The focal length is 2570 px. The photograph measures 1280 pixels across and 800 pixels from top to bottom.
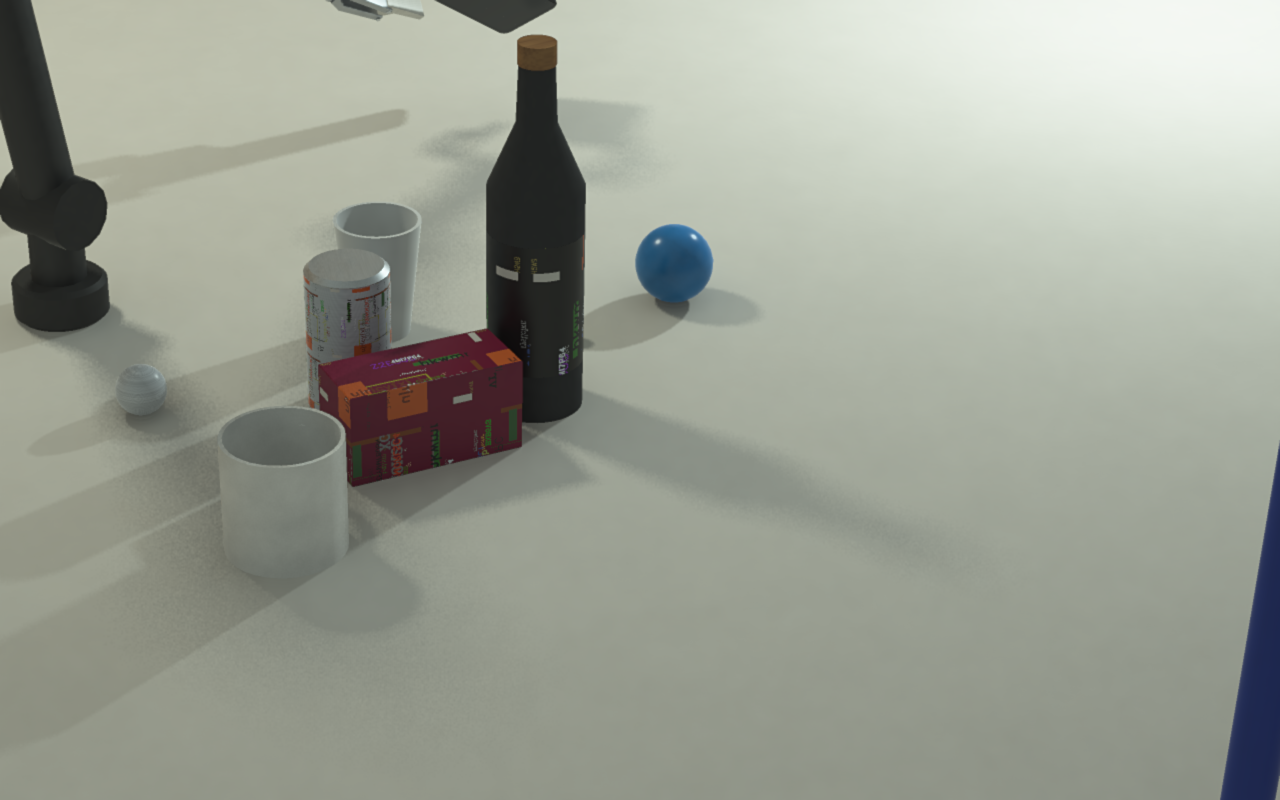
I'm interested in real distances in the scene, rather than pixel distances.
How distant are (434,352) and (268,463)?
16.7 centimetres

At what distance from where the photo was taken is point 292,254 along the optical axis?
2.266 metres

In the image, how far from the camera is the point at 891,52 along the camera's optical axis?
2743 millimetres

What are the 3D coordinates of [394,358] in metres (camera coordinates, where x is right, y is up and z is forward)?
(-0.185, 0.031, 1.937)

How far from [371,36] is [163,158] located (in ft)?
1.239

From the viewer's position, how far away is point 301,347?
83.12 inches

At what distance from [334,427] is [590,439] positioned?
0.800 feet

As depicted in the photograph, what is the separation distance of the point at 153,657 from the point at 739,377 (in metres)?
0.581

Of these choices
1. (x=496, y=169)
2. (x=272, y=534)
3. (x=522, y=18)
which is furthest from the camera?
(x=522, y=18)

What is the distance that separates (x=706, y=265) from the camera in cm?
217.4

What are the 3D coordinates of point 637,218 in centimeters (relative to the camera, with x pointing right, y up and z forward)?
(-0.2, 16.6, 235.2)

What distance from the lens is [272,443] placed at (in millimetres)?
1848

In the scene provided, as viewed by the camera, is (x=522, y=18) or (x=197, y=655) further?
(x=522, y=18)

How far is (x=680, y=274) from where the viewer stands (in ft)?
7.094

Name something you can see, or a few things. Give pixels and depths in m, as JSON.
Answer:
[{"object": "can", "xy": [344, 309], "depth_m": 1.951}]

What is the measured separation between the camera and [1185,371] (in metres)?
2.115

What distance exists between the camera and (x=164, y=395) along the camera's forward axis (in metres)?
1.995
